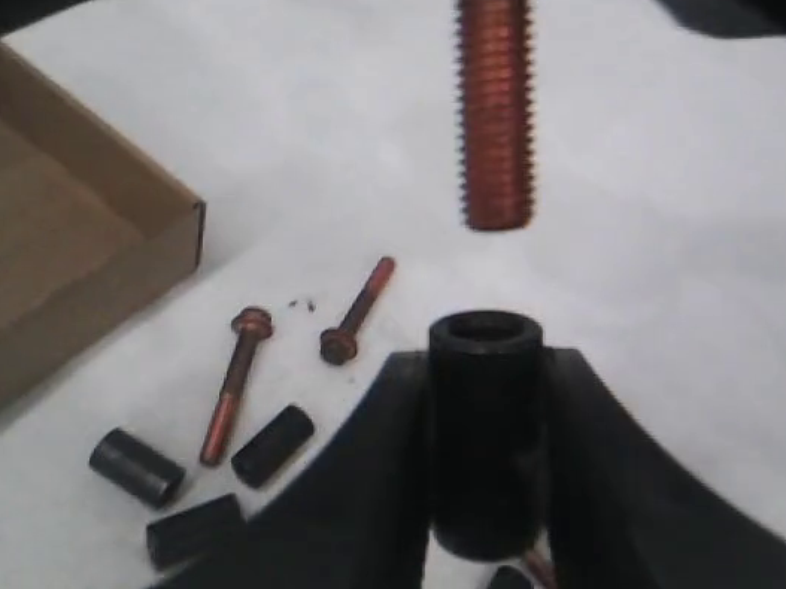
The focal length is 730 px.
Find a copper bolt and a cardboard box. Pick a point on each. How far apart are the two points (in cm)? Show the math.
Copper bolt: at (254, 324), depth: about 35.7 cm
Cardboard box: at (97, 227), depth: about 37.9 cm
Difference across the image: about 9.8 cm
Depth difference = 37.9 - 35.7 = 2.2 cm
Straight-line distance = sqrt(difference across the image^2 + depth difference^2) = sqrt(9.8^2 + 2.2^2) = 10.0 cm
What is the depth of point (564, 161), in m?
0.532
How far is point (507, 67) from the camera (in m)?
0.097
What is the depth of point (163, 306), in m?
0.363
